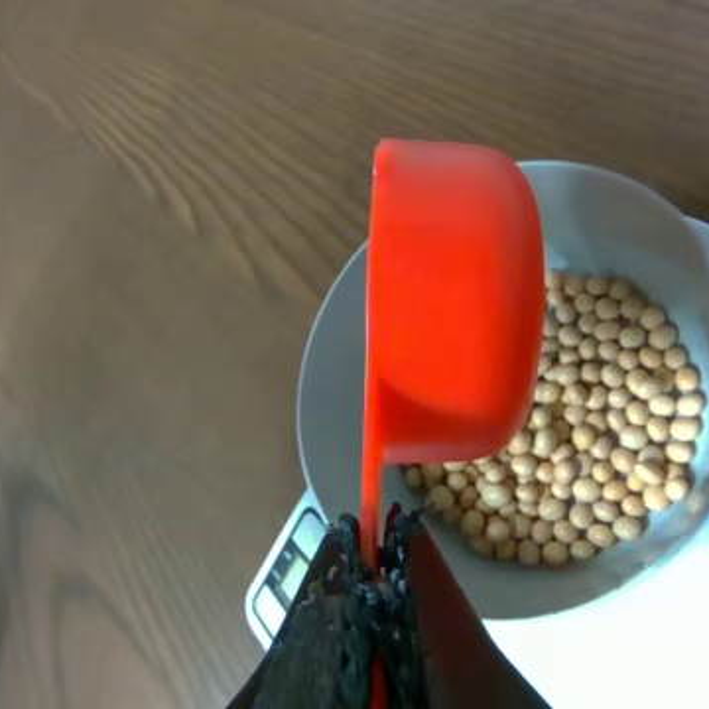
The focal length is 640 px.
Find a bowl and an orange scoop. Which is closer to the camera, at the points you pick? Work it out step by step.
Bowl: pixel (660, 205), depth: about 14.4 cm
Orange scoop: pixel (453, 296), depth: about 9.4 cm
Compare the depths: 9.4 < 14.4
Closer to the camera: orange scoop
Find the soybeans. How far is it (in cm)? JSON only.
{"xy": [601, 434], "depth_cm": 17.4}
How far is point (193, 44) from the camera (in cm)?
46.0
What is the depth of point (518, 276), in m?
0.096
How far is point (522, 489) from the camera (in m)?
0.180
